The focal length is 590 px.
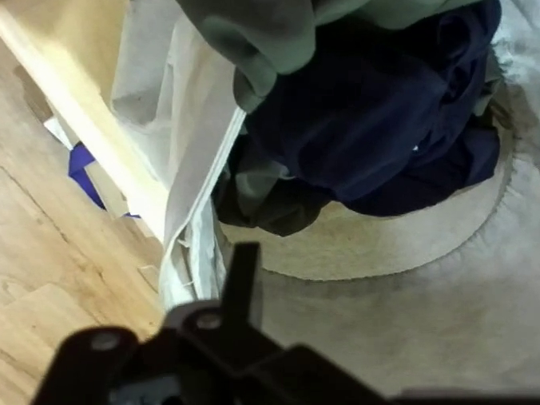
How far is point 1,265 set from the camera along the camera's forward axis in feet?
3.889

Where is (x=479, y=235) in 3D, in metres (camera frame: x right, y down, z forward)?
(0.207, 0.032, 0.564)

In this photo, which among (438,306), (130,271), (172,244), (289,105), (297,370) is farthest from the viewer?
(130,271)

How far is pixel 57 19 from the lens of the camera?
1.886 feet

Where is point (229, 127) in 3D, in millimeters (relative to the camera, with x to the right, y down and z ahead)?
(-18, -35, 272)

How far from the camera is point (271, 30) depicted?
0.242 metres

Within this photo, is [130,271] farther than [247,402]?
Yes

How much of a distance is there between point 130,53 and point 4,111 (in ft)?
1.824

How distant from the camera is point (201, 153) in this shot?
0.954ft

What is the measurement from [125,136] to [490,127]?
14.55 inches

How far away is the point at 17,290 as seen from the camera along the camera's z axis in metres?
1.222

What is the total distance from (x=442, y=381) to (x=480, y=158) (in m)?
0.200

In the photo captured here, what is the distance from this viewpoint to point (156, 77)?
23.18 inches

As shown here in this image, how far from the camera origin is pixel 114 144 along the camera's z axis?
0.640 metres

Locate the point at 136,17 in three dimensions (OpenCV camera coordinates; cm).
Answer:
(-12.6, -17.6, 57.1)

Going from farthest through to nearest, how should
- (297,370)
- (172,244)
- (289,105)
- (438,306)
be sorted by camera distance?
(438,306) > (289,105) > (172,244) > (297,370)

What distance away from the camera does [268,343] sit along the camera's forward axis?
108 mm

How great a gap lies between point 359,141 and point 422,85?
4.9cm

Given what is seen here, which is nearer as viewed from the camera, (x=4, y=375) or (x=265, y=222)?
(x=265, y=222)

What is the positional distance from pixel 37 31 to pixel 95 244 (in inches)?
27.61

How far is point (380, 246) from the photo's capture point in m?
0.592

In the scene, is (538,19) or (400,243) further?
(400,243)
